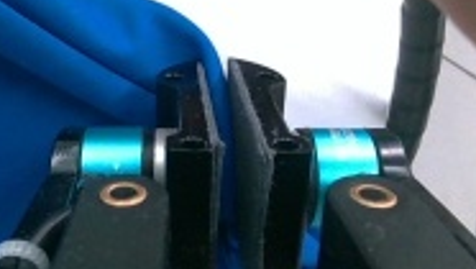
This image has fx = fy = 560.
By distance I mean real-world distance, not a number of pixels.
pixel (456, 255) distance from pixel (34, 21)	113 millimetres.
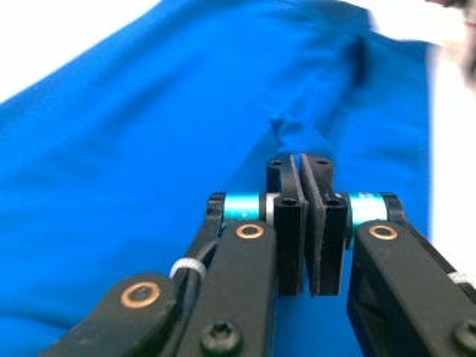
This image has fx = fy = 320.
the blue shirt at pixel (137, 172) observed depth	165 millimetres.
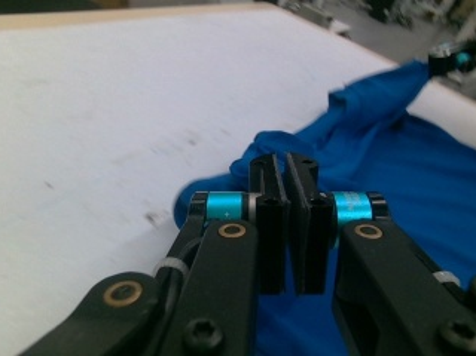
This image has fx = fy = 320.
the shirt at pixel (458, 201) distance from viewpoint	249 millimetres.
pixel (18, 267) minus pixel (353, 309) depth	71 millimetres.
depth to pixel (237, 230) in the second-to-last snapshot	75 millimetres.
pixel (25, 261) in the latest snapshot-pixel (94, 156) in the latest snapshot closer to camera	Pixel (25, 261) in the latest snapshot.
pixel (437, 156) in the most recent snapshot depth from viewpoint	295 millimetres.
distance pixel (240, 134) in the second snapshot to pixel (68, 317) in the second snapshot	121 millimetres.
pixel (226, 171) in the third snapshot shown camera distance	223 millimetres.
